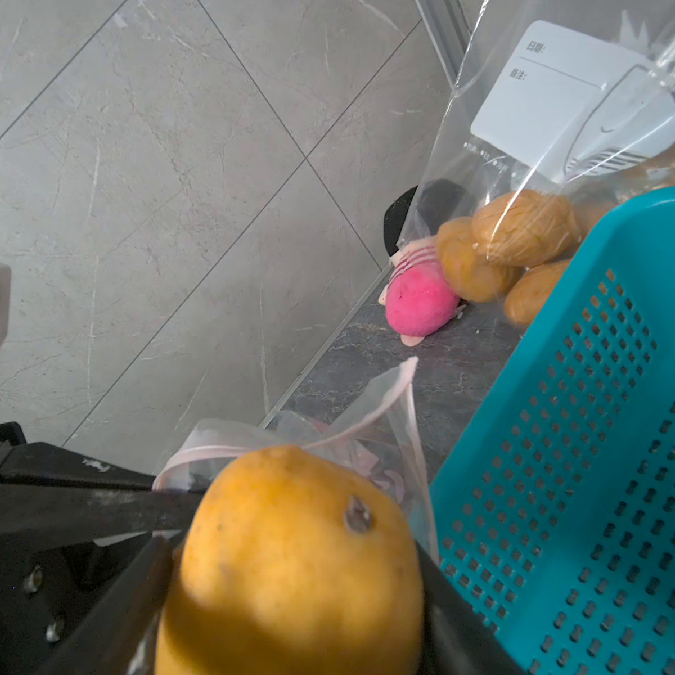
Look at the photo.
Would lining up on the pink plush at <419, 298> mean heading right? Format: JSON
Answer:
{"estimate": true}
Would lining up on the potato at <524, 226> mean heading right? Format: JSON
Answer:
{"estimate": true}
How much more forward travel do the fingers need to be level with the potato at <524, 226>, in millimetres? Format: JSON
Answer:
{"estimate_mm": 221}
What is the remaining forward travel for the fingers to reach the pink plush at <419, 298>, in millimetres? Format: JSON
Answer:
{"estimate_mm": 305}
